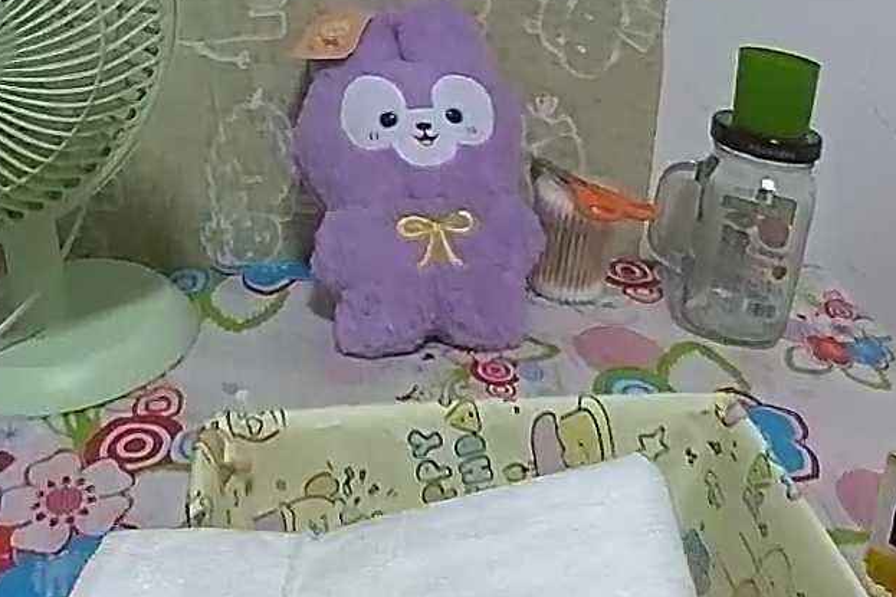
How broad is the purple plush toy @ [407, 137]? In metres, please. 0.122 metres
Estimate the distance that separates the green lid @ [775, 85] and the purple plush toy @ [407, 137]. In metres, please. 0.225 metres
